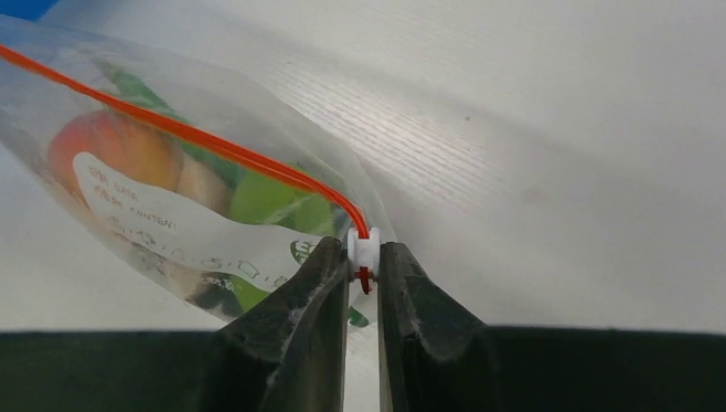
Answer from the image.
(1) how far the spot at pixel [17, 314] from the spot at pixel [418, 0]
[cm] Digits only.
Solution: 44.0
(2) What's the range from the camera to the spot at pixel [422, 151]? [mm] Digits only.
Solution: 355
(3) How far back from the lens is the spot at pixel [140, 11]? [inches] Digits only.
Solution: 16.1
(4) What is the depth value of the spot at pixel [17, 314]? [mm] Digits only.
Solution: 431
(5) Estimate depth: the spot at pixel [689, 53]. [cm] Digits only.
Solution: 31.7
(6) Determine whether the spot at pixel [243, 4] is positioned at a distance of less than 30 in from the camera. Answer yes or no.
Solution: yes
